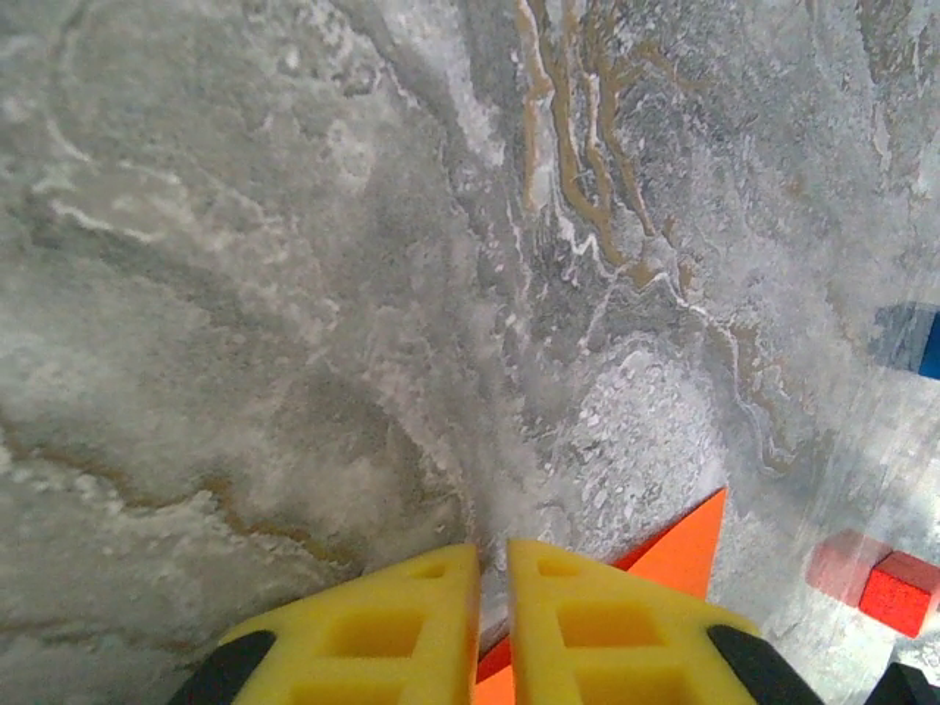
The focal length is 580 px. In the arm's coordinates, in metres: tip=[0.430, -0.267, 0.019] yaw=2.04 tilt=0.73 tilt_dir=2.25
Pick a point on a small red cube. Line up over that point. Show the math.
Small red cube: pixel (902, 591)
Going straight down, the gripper lands at: (477, 564)
Gap right in the picture: about 0.315 m
Gap up in the picture: about -0.172 m
Picture right, in the arm's axes = (cos(yaw), sin(yaw)) = (cos(2.04), sin(2.04)) = (-0.452, 0.892)
Picture up, in the arm's axes = (-sin(yaw), cos(yaw)) = (-0.892, -0.452)
Move = gap right * picture right + gap up * picture up = 0.315 * (-0.452, 0.892) + (-0.172) * (-0.892, -0.452) = (0.011, 0.359) m
New position = tip + move = (0.430, -0.267) + (0.011, 0.359) = (0.441, 0.092) m
Length of the move = sqrt(0.011^2 + 0.359^2) = 0.359 m
Lined up before moving (within 0.02 m)? 0.359 >= 0.02, so no
